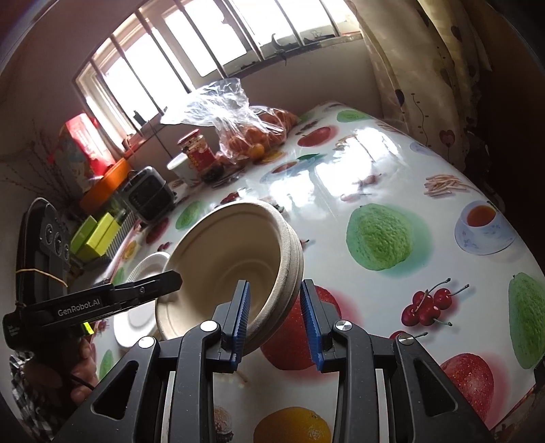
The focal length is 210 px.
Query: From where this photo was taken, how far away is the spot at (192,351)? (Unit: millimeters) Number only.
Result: 63
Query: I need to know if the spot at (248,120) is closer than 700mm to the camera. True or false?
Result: true
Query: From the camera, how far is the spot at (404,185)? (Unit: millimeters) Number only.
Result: 220
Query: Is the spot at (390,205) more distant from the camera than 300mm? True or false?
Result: false
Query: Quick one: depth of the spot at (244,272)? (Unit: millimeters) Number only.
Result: 188
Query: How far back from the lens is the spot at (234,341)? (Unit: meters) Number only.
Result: 0.073
